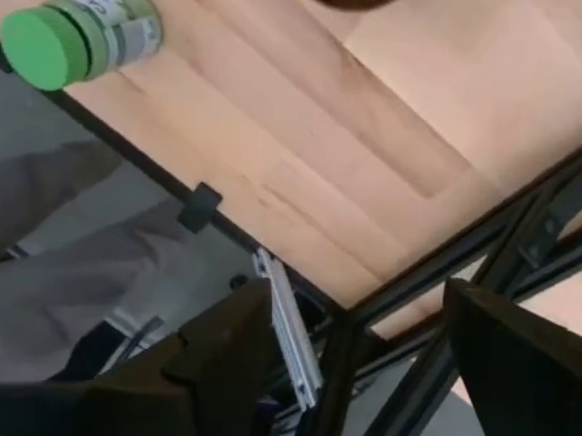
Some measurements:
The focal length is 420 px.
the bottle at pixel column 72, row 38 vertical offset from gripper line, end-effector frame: 2.8 inches up
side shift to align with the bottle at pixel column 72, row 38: 6.1 inches left
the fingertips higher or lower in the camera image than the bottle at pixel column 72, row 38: lower
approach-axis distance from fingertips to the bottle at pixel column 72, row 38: 6.6 inches
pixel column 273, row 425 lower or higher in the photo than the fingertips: lower
